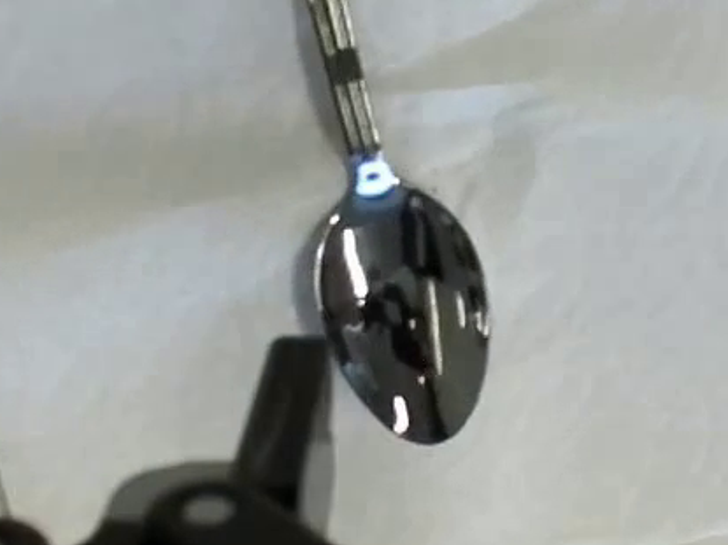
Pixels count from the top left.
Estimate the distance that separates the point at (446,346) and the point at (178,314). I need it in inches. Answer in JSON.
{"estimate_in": 2.2}
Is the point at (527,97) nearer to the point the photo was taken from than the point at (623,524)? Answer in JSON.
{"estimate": true}
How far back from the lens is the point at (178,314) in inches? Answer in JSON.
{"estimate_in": 10.7}
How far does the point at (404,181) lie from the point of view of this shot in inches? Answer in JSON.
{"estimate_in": 10.3}
